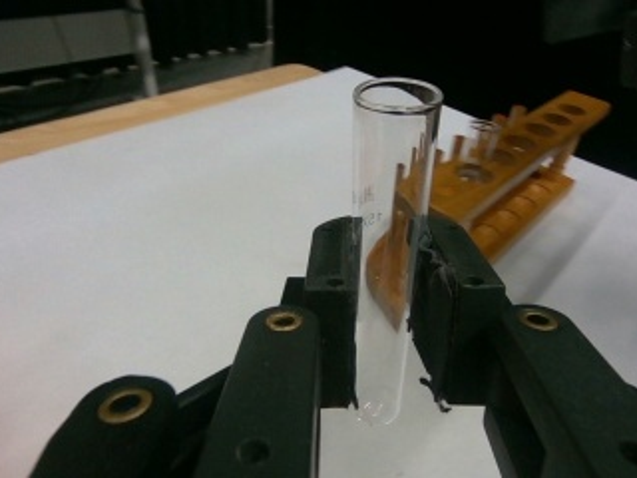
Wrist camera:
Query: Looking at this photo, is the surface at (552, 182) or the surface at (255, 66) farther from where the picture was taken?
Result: surface at (255, 66)
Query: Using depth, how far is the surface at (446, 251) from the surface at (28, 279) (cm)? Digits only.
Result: 27.4
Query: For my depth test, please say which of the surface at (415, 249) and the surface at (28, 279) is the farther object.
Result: surface at (28, 279)
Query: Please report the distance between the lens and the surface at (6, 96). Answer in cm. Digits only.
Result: 184.2
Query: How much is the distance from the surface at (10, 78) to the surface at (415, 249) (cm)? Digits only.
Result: 231.2
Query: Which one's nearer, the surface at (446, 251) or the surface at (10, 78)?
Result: surface at (446, 251)
